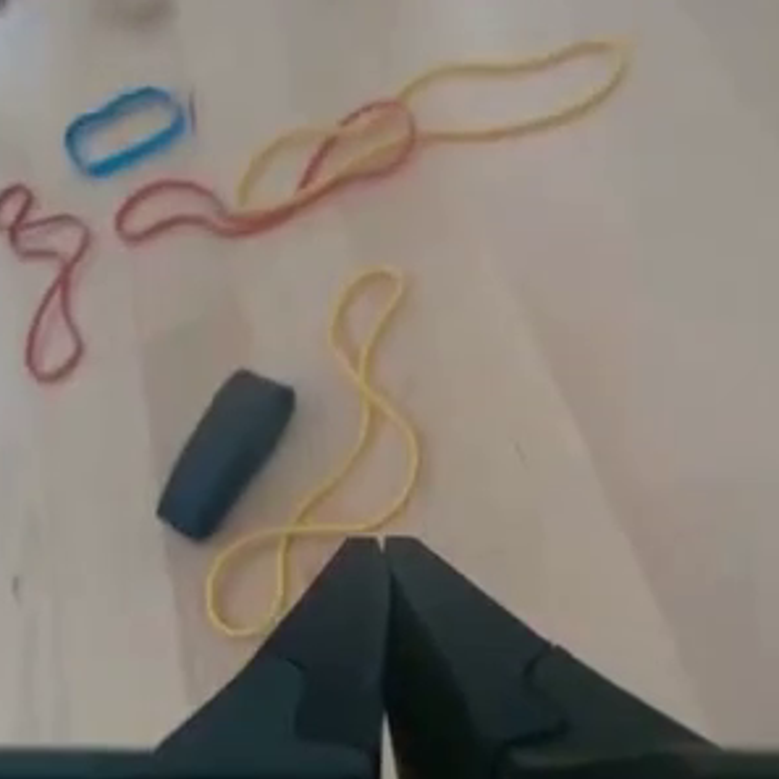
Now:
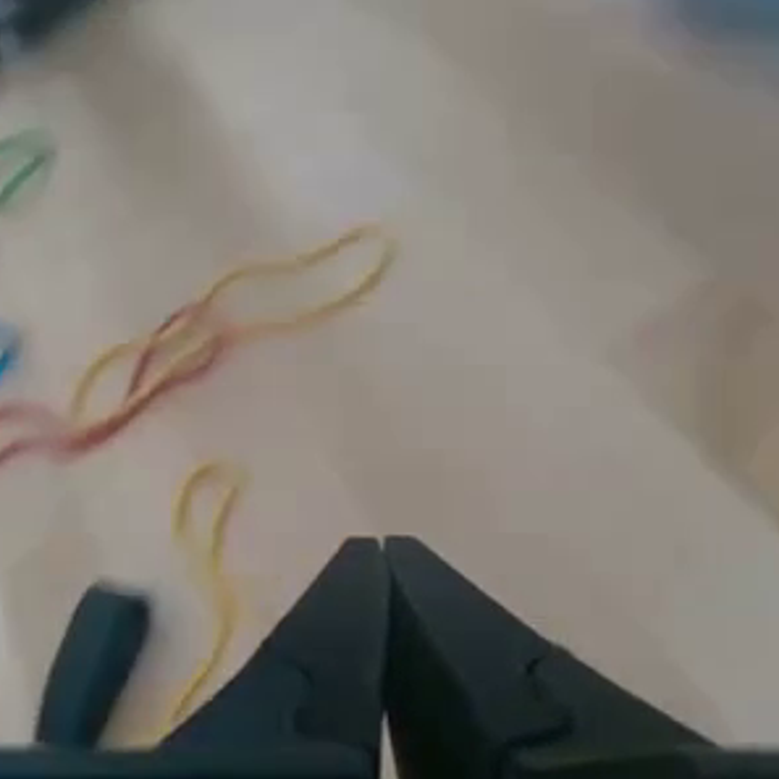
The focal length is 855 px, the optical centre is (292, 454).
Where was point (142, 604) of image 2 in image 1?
[289, 395]
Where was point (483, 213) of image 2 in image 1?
[742, 42]
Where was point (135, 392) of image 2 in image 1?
[306, 185]
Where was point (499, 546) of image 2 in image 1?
[685, 408]
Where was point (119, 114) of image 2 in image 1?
out of view
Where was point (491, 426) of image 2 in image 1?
[702, 280]
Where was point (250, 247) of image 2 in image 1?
[459, 45]
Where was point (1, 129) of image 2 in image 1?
out of view
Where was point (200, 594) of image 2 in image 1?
[348, 399]
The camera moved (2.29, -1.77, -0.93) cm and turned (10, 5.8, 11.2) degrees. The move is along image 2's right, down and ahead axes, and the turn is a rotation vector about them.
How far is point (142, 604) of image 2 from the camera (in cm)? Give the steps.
In image 1: (289, 395)
Lens distortion: small
Without the rotation = (289, 395) rotated by (-10, -5.8, -11.2) degrees = (205, 554)
Disparity in x = 205 − 142 = 63 px
Pixels from centre = 205 − 292 = -87 px
Depth = (focal length × move right − pixels from centre × move ahead) ÷ disparity = (855 × 2.29 − (-87) × (-0.93)) ÷ 63 = (1957.95 − 80.91) ÷ 63 = 1877.04 ÷ 63 = 29.8 cm
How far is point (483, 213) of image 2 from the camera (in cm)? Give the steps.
In image 1: (742, 42)
Lens distortion: small
Without the rotation = (742, 42) rotated by (-10, -5.8, -11.2) degrees = (547, 164)
Disparity in x = 547 − 483 = 64 px
Pixels from centre = 547 − 292 = 255 px
Depth = (focal length × move right − pixels from centre × move ahead) ÷ disparity = (855 × 2.29 − 255 × (-0.93)) ÷ 64 = (1957.95 − (-237.15)) ÷ 64 = 2195.1 ÷ 64 = 34.3 cm
